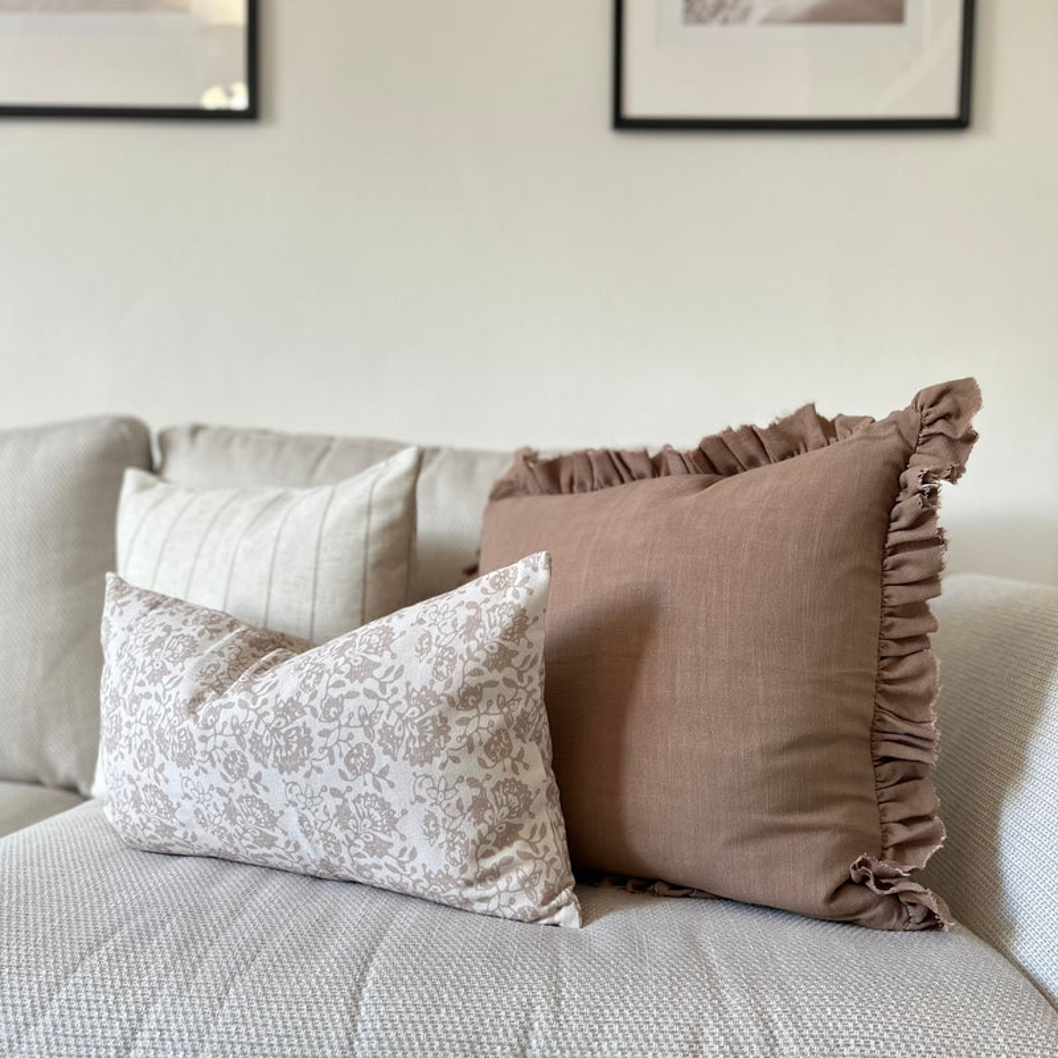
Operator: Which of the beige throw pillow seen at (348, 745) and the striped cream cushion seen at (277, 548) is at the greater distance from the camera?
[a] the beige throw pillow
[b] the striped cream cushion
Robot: b
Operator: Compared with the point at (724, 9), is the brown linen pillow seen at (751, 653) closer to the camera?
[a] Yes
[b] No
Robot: a
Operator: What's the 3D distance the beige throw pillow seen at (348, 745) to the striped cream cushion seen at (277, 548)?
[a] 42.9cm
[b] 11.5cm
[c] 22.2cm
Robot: a
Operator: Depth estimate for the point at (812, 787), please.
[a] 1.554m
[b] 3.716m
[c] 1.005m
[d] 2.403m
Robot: a
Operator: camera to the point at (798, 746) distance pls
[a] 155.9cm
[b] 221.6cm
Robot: a
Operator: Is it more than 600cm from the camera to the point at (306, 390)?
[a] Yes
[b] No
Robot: b
